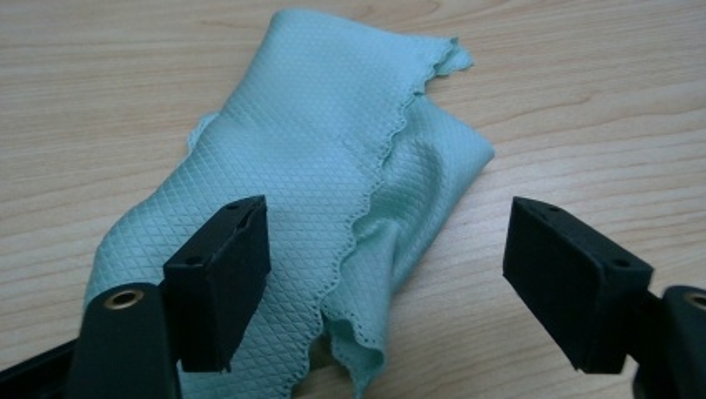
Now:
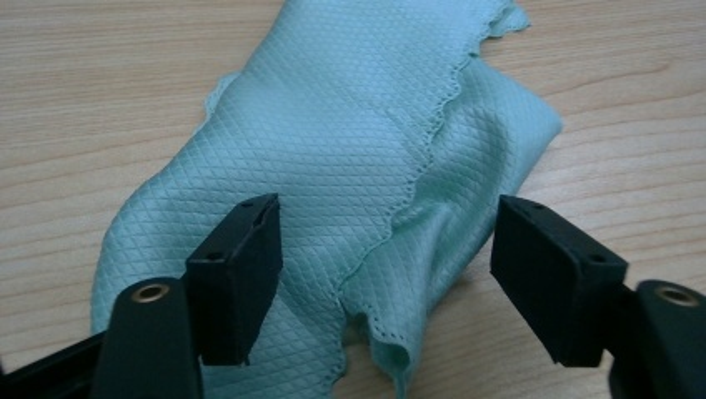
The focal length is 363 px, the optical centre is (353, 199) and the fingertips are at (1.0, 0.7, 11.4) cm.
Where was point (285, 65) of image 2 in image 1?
[256, 106]
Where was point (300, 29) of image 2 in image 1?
[269, 75]
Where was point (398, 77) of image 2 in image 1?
[354, 113]
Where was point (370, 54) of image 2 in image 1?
[330, 94]
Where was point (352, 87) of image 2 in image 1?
[313, 123]
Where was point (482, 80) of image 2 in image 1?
[423, 116]
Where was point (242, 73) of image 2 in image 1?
[220, 114]
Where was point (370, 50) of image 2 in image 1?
[330, 91]
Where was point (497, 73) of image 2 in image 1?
[437, 109]
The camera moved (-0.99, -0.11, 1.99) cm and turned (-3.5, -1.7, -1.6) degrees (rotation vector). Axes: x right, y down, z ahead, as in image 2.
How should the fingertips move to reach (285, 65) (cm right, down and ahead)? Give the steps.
Match in image 1: (256, 106)
Lens distortion: small
Without the rotation = (256, 106) rotated by (3.5, 1.7, 1.6) degrees = (269, 80)
Disparity in x = 269 - 285 = -16 px
Pixels from centre = 269 - 353 = -84 px
Depth = (focal length * move right - pixels from centre * move ahead) / disparity = (363 * (-0.99) - (-84) * 1.99) / (-16) = (-359.37 - (-167.16)) / (-16) = -192.21 / (-16) = 12.0 cm
Right of the camera = (x - centre x) * depth / focal length = (285 - 353) * 12.0 / 363 = -2.2 cm
Down from the camera = (y - centre y) * depth / focal length = (65 - 199) * 12.0 / 363 = -4.4 cm
From the fingertips = (right, down, depth) - fingertips = (-2.2, -4.4, 12.0) - (1.0, 0.7, 11.4) = (-3.2, -5.1, 0.6) cm
If I closed now, would that point be between the fingertips? no
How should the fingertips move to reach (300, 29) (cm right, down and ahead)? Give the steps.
Match in image 1: (269, 75)
Lens distortion: small
Without the rotation = (269, 75) rotated by (3.5, 1.7, 1.6) degrees = (282, 48)
Disparity in y = 48 - 29 = 19 px
Pixels from centre = 48 - 199 = -151 px
Depth = (focal length * move down - pixels from centre * move ahead) / disparity = (363 * (-0.11) - (-151) * 1.99) / 19 = (-39.93 - (-300.49)) / 19 = 260.56 / 19 = 13.7 cm
Right of the camera = (x - centre x) * depth / focal length = (300 - 353) * 13.7 / 363 = -2.0 cm
Down from the camera = (y - centre y) * depth / focal length = (29 - 199) * 13.7 / 363 = -6.4 cm
From the fingertips = (right, down, depth) - fingertips = (-2.0, -6.4, 13.7) - (1.0, 0.7, 11.4) = (-3.0, -7.1, 2.3) cm
If I closed now, would that point be between the fingertips? no
